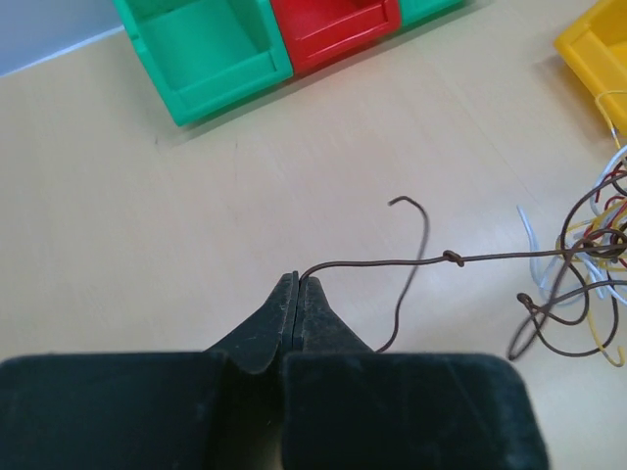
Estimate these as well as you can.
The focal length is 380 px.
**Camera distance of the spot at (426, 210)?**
343 mm

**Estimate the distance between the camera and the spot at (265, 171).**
362 mm

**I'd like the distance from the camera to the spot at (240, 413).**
49 mm

